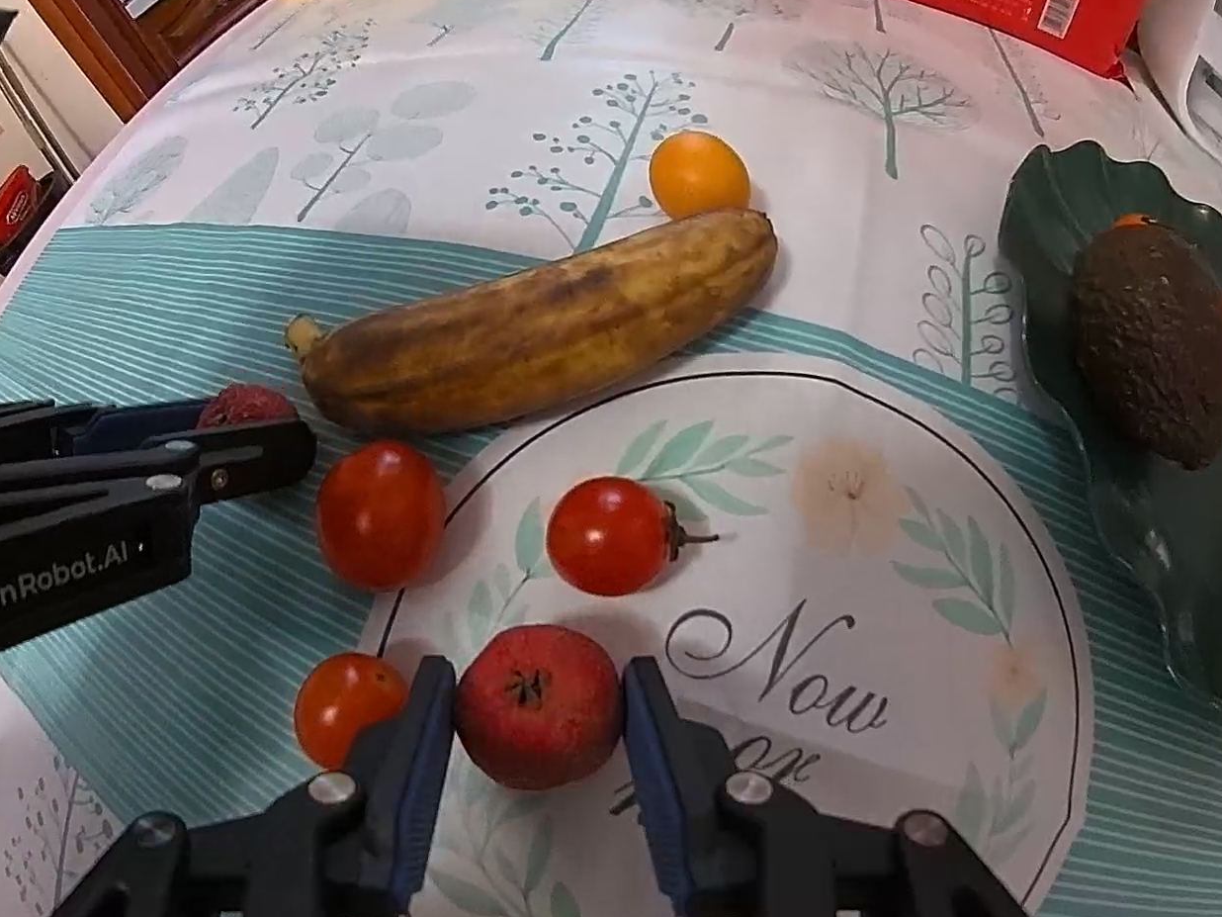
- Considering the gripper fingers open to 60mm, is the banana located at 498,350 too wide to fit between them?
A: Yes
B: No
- B
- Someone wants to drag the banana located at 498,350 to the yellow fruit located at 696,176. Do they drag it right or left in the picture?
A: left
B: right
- B
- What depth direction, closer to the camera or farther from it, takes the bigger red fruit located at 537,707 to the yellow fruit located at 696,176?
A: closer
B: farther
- B
